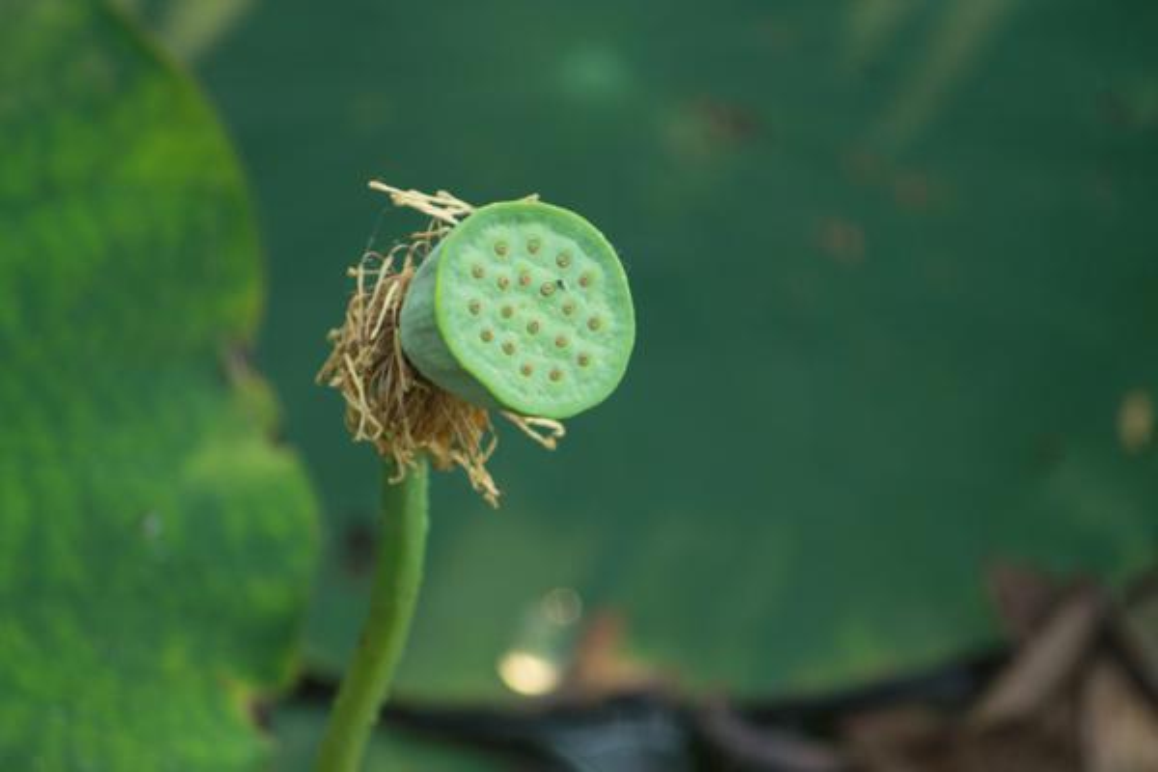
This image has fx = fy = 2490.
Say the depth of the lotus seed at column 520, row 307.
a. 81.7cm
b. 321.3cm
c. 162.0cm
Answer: a
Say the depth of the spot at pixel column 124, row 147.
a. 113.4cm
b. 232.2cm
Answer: a
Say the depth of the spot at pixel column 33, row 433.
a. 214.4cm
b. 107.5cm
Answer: b
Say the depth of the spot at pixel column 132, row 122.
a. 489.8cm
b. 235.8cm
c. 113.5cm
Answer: c
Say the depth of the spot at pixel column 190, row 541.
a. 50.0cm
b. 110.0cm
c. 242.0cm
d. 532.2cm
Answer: b
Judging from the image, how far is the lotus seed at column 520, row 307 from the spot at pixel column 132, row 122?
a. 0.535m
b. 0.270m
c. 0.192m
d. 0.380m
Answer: d
